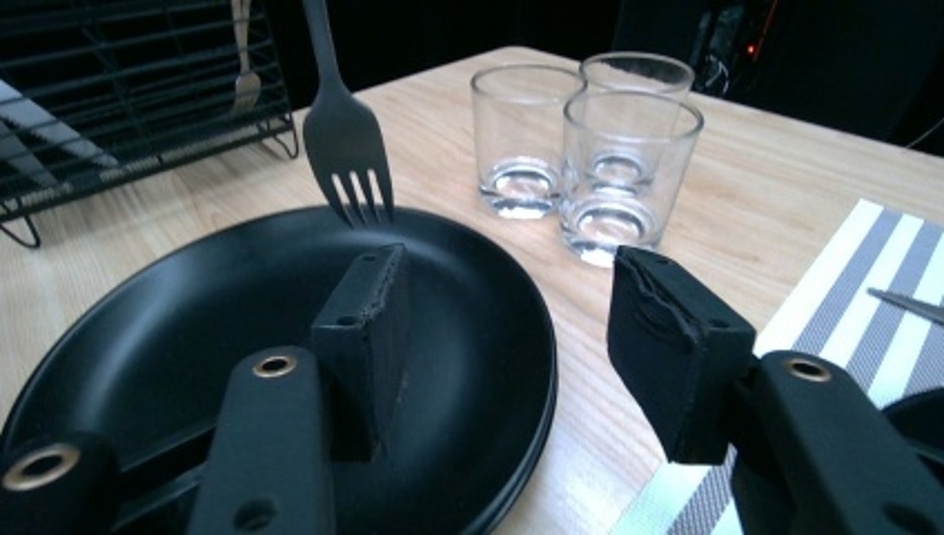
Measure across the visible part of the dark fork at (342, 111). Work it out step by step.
True size ≈ 2.0 cm
Endpoints: (303, 122), (365, 106)
Size in pixels = √((365 − 303)² + (122 − 106)²) = 64 px
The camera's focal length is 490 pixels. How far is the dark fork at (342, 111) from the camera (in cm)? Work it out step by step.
Depth = focal length × true size / size in pixels = 490 × 2.0 / 64 = 15.3 cm
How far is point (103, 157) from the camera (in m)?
0.339
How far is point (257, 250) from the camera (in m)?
0.268
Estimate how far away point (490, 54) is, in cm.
62.4
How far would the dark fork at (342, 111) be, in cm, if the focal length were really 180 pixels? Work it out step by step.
Depth = focal length × true size / size in pixels = 180 × 2.0 / 64 = 5.6 cm
